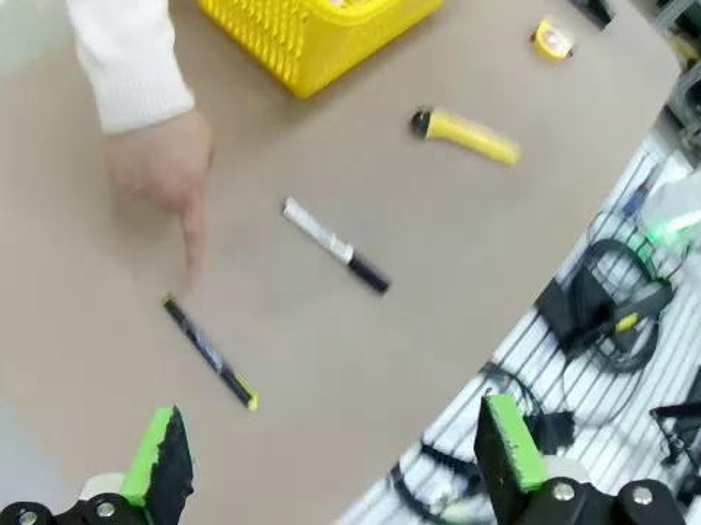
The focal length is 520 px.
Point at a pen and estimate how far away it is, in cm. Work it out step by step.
Position in the image: (241, 390)
Edge pixels: (162, 299), (257, 408)
Span in pixels = √((257 - 162)² + (408 - 299)²) = 145 px
Physical span ≈ 13.4 cm
Distance from the camera = focal length × physical span / span in pixels = 520 × 13.4 / 145 = 48.1 cm
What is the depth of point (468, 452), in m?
0.659
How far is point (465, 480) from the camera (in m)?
0.636
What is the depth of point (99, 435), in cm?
43.5
